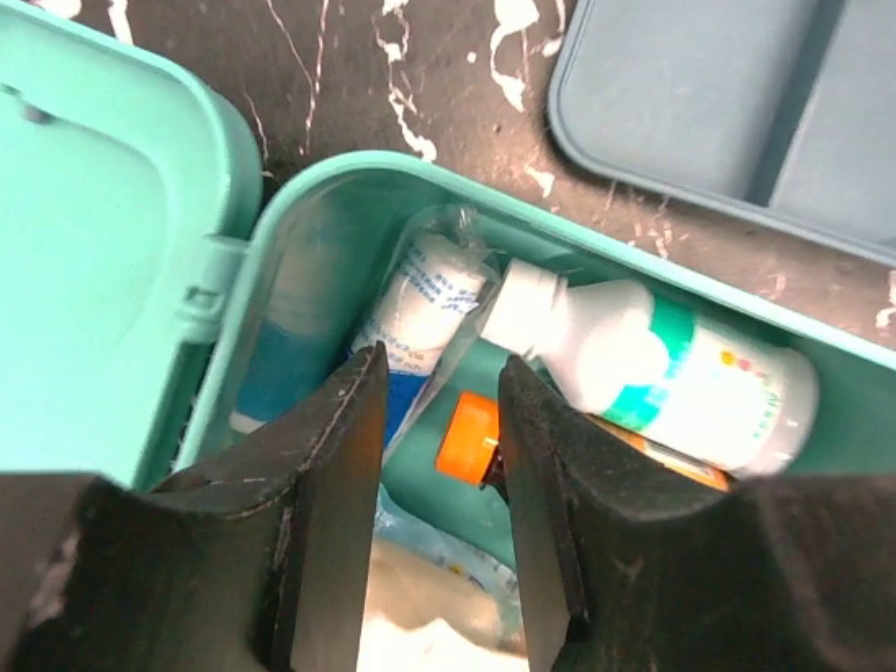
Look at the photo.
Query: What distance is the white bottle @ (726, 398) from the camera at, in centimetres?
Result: approx. 18.7 cm
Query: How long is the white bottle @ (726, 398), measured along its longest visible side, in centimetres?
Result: approx. 10.1 cm
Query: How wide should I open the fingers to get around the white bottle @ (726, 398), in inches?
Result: approx. 1.6 in
